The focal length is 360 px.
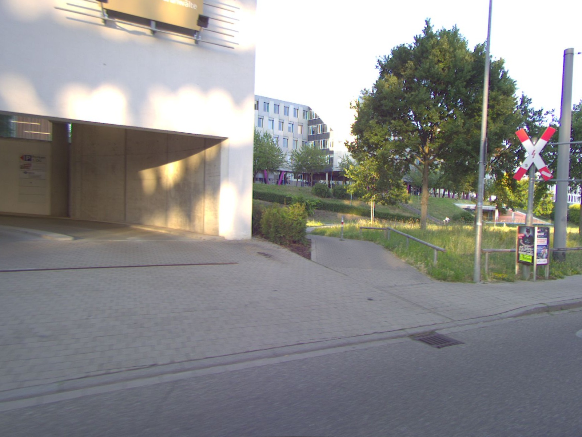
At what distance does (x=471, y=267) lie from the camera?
26.6ft

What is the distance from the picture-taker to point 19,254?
841 centimetres

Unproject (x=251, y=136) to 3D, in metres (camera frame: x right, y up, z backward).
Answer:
(-1.45, 2.88, -13.20)

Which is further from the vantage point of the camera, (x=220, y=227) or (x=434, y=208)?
(x=434, y=208)

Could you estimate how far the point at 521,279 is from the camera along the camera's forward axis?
837 cm

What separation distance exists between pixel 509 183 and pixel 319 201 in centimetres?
3426

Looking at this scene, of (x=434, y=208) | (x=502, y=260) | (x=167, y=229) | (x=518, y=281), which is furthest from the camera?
(x=434, y=208)

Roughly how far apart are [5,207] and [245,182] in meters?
13.2

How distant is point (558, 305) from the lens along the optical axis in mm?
6433

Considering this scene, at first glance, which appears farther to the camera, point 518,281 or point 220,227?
point 220,227

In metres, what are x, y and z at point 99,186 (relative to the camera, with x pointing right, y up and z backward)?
(-8.84, 1.42, -16.71)

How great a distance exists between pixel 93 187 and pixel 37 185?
3.89 metres

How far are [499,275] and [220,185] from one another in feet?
29.9

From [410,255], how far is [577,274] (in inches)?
157

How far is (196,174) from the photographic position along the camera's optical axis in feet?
45.9

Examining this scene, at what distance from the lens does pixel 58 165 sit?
18.3 metres

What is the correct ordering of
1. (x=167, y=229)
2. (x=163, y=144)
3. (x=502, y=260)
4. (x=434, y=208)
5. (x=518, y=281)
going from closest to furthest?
(x=518, y=281)
(x=502, y=260)
(x=167, y=229)
(x=163, y=144)
(x=434, y=208)

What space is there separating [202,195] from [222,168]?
5.10ft

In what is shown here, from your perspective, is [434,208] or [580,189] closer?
[580,189]

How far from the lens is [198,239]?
1201 cm

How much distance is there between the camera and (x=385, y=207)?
67513 mm

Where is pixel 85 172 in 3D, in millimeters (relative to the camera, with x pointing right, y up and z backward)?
(-9535, 2057, -16815)

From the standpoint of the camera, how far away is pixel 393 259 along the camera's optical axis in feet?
33.2
